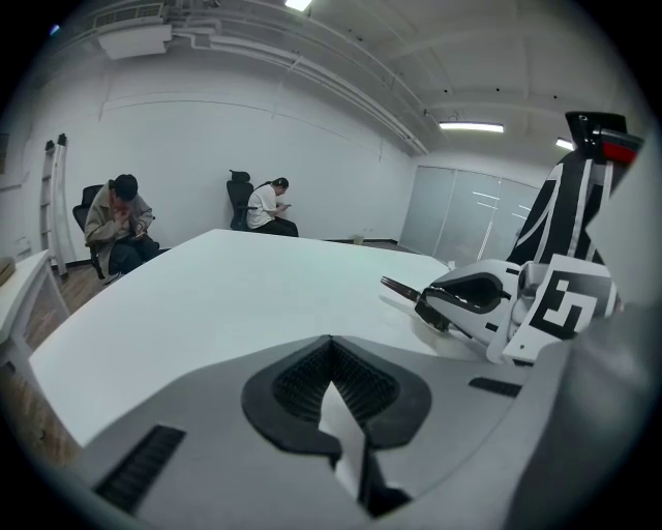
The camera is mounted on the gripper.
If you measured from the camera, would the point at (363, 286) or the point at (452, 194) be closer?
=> point at (363, 286)
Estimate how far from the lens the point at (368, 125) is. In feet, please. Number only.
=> 8.2
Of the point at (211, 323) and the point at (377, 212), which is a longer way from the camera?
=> point at (377, 212)
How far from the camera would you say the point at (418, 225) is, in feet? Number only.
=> 12.5
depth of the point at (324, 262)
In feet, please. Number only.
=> 1.2
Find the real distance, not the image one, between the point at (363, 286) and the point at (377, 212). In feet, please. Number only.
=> 12.1
